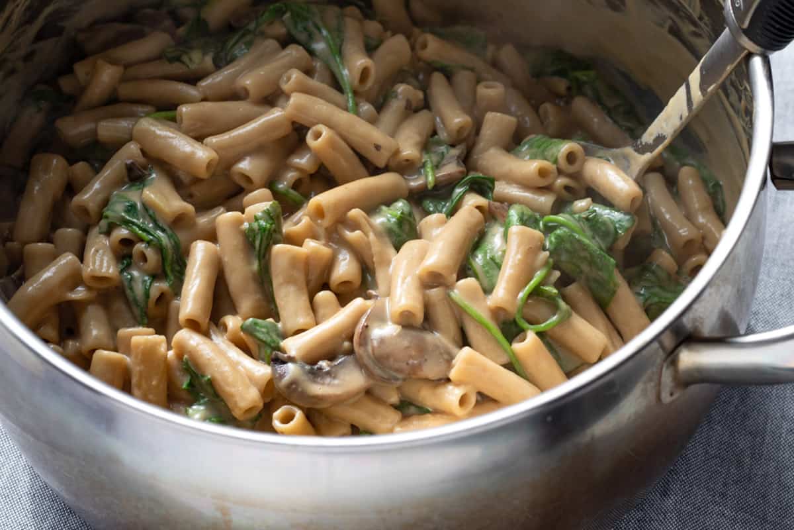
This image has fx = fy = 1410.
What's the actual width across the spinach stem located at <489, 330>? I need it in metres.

Around 0.003 metres across.

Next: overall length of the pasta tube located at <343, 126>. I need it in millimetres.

Roughly 44 millimetres.

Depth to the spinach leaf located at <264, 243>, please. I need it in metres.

Roughly 0.508 metres.

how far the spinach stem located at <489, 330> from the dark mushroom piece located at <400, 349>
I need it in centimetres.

Just about 3.3 centimetres.

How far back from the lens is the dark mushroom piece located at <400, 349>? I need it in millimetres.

About 472 millimetres.

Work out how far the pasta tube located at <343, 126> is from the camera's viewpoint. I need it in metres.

Maybe 0.537 metres.

